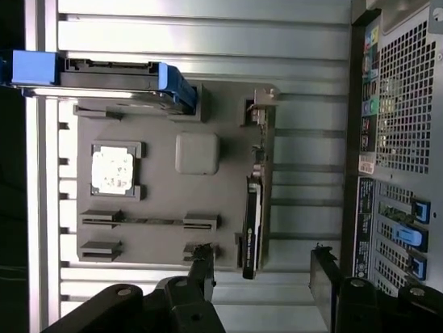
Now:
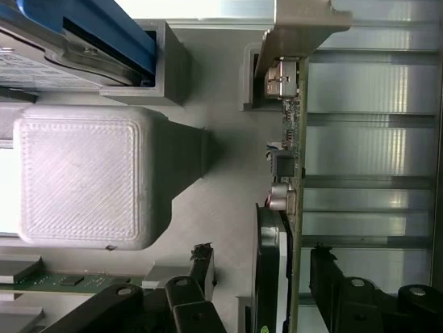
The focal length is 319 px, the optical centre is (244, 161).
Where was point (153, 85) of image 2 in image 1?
[194, 114]
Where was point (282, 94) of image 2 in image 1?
[258, 123]
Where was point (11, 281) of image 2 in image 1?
[111, 219]
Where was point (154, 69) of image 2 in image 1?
[195, 106]
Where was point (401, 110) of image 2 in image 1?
[326, 128]
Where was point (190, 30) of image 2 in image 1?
[210, 81]
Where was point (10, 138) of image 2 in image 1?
[106, 140]
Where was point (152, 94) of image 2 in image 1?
[194, 119]
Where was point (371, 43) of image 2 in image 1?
[311, 90]
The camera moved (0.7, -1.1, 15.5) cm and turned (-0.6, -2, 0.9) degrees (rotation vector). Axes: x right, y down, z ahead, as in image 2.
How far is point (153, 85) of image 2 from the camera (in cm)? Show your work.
Match in image 1: (194, 114)
Lens distortion: small
Corrected for the turn = (194, 114) rotated by (0.6, 2, -0.9) degrees = (205, 112)
Parallax in x = 205 - 153 = 52 px
Pixels from centre = 205 - 244 = -39 px
Depth = (focal length * move right - pixels from centre * move ahead) / parallax = (319 * 0.7 - (-39) * 15.5) / 52 = (223.3 - (-604.5)) / 52 = 827.8 / 52 = 15.9 cm
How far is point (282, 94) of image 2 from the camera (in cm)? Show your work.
Match in image 1: (258, 123)
Lens distortion: small
Corrected for the turn = (258, 123) rotated by (0.6, 2, -0.9) degrees = (269, 119)
Parallax in y = 119 - 94 = 25 px
Pixels from centre = 119 - 161 = -42 px
Depth = (focal length * move down - pixels from centre * move ahead) / parallax = (319 * (-1.1) - (-42) * 15.5) / 25 = (-350.9 - (-651)) / 25 = 300.1 / 25 = 12.0 cm
